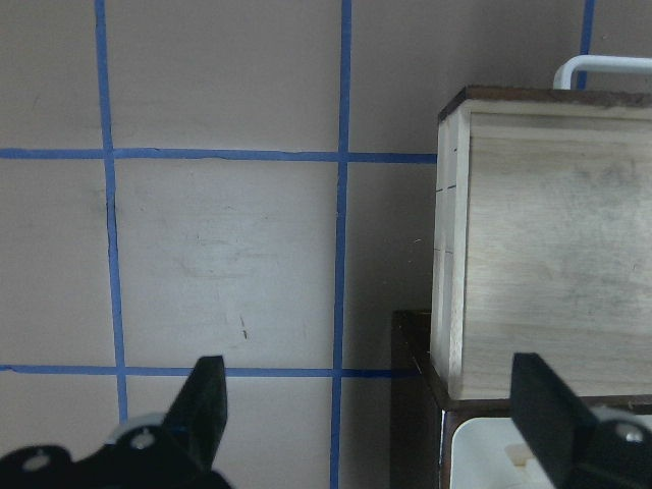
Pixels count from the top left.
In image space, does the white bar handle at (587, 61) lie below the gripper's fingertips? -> No
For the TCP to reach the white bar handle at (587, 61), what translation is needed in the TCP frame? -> Right by 6.7 inches, up by 5.1 inches and forward by 8.9 inches
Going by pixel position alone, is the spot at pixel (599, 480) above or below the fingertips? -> Below
